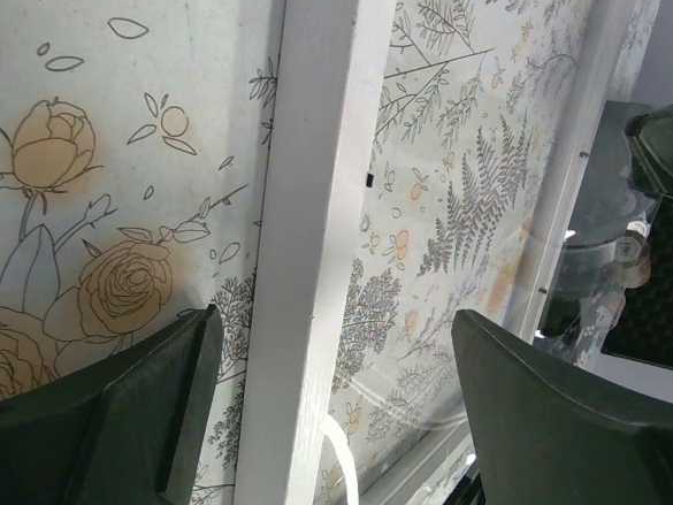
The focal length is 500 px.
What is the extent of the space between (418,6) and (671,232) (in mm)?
596

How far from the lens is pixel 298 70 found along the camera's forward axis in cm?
13.9

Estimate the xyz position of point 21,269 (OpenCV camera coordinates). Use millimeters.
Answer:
(-67, 4, 105)

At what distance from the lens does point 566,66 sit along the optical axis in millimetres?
363

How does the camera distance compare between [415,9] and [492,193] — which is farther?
[492,193]

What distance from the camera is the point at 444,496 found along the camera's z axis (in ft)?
1.566

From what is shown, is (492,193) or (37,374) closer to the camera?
(37,374)

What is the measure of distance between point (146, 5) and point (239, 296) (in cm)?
8.7

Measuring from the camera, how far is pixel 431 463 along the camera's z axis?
1.083ft

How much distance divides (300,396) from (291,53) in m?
0.105

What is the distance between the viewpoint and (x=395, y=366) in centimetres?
28.2

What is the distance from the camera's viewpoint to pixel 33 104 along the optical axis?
0.320 ft

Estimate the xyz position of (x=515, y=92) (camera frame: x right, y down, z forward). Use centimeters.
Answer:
(10.9, -9.7, 29.9)

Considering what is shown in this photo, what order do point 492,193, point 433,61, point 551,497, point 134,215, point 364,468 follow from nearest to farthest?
1. point 551,497
2. point 134,215
3. point 433,61
4. point 364,468
5. point 492,193

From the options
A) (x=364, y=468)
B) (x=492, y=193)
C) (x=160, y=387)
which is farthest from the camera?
(x=492, y=193)

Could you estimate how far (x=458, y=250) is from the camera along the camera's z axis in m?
0.304

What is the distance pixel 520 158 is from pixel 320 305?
0.809 feet

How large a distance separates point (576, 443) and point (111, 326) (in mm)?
109

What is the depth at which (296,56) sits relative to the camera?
0.457 feet

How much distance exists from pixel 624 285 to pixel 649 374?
36.5 cm

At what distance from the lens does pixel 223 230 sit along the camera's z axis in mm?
147

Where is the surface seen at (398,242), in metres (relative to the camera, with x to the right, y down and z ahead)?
(0.030, -0.005, 0.238)

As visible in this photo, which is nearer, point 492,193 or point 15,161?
point 15,161
